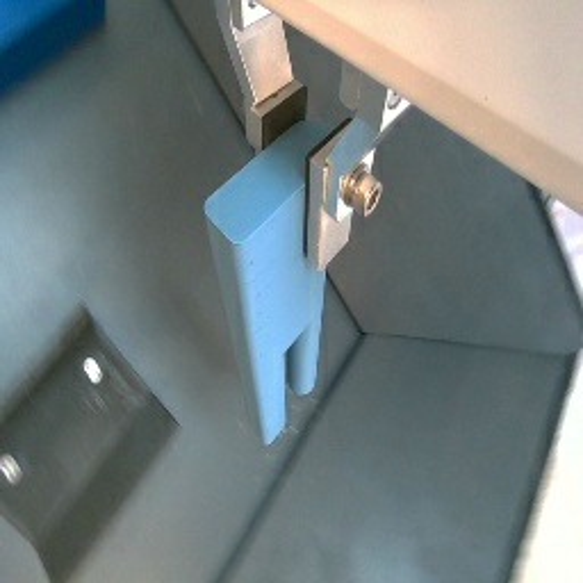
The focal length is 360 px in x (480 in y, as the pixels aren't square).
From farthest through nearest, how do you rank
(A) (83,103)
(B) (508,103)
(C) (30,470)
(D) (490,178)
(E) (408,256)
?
1. (E) (408,256)
2. (D) (490,178)
3. (A) (83,103)
4. (C) (30,470)
5. (B) (508,103)

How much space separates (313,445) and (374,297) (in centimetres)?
14.6

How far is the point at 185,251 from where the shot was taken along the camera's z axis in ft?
1.149

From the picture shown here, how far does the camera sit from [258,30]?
0.117 metres

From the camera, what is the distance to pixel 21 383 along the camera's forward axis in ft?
0.921

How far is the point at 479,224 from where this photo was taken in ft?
1.212

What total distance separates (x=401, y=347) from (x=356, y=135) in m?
0.348

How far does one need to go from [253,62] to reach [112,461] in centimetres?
27.4

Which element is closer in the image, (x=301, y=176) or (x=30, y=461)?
(x=301, y=176)

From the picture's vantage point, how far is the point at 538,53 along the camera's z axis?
0.056 meters

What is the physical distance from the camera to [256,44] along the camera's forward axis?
118 mm

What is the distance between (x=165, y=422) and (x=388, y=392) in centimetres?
24.2

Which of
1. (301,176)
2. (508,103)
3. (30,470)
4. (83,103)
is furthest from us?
(83,103)

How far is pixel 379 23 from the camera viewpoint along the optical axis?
2.79 inches

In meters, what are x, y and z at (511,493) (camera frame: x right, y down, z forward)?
(0.223, 0.149, 0.346)

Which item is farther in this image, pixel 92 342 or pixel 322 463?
pixel 322 463

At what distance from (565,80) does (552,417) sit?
16.52 inches

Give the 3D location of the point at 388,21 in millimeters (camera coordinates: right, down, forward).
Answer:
(20, -40, 69)

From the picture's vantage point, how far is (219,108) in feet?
1.237

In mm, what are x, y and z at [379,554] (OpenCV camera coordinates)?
(90, 187, 334)

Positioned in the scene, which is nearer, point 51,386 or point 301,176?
point 301,176

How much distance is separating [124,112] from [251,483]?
301mm

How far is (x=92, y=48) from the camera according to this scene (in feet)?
1.054
